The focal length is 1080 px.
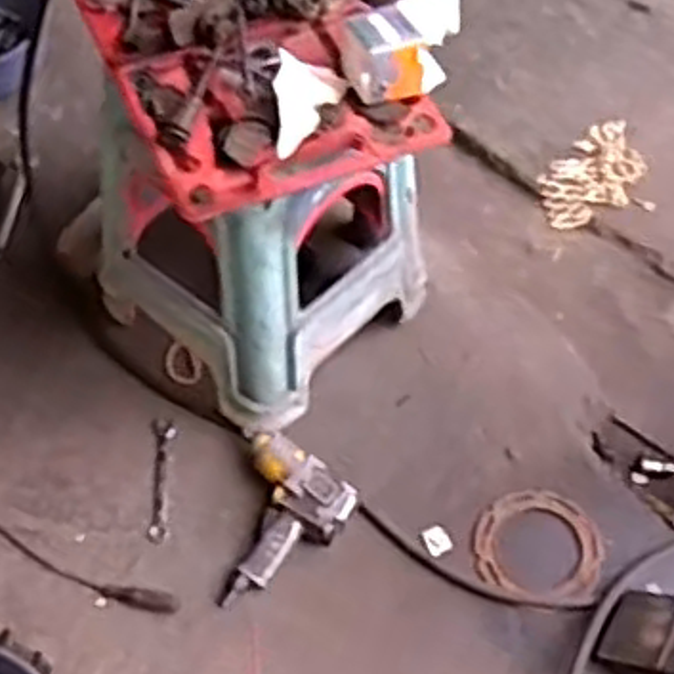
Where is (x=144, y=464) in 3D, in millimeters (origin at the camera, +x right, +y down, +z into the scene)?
(-299, 199, 1711)

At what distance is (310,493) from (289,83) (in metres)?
0.63

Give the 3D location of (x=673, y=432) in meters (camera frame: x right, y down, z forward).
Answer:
(0.570, 0.162, 1.795)

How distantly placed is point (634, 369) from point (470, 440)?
1.179 ft

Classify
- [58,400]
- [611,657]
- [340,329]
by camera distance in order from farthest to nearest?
[58,400], [340,329], [611,657]

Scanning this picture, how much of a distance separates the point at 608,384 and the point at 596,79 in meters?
0.75

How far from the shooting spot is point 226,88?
1.30 meters

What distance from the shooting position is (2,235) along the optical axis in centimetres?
201.0

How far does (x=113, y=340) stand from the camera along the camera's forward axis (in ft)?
6.08

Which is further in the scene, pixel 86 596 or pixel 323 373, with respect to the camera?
pixel 323 373

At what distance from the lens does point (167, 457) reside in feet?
5.64

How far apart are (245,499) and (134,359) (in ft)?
1.10

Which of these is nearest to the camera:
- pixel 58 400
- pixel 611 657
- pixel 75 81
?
pixel 611 657

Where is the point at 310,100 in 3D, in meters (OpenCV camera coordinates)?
(-0.031, -0.280, 1.281)

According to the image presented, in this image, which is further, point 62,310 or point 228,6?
point 62,310

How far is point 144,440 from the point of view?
1737 mm

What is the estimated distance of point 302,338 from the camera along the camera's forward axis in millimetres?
1594

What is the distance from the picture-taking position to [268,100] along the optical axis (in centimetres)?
126.8

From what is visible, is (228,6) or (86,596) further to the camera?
(86,596)

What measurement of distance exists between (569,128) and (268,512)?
3.410ft

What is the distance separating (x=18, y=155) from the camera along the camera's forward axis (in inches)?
81.91

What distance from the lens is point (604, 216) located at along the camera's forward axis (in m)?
2.07

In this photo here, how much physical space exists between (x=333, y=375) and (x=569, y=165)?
717 millimetres
